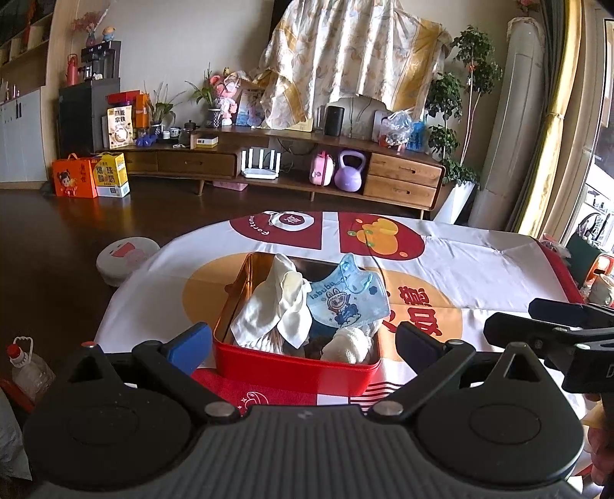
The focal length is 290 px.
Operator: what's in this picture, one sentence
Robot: A living room seen from a gripper camera, with a red bin of crumpled cloths on a white table covering with red and tan prints, and a long wooden cabinet behind it.
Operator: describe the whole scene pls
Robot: A red open container holding white and light blue fabric sits on a white patterned covering, with black and blue gripper parts in the foreground. Behind it, a low wooden cabinet carries plants, boxes and small items, with a patterned cloth hanging above. A tall leafy plant and yellow curtains are on the right, over a dark floor.
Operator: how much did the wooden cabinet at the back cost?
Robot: Can't tell from a photo.
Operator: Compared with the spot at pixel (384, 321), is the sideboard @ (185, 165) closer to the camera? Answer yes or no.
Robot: No
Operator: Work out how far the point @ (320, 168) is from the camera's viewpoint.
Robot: ~1.76 metres
